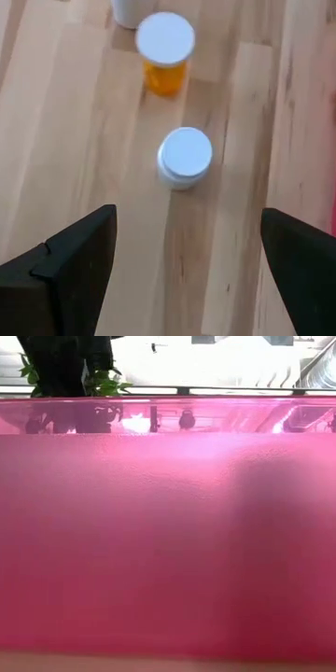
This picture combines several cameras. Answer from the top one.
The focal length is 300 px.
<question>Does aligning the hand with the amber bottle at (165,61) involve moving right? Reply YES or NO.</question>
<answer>NO</answer>
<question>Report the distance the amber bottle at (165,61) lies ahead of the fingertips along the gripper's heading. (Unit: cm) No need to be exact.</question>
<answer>15 centimeters along the approach axis.</answer>
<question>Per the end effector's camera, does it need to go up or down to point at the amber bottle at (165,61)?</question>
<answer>In the picture, up.</answer>
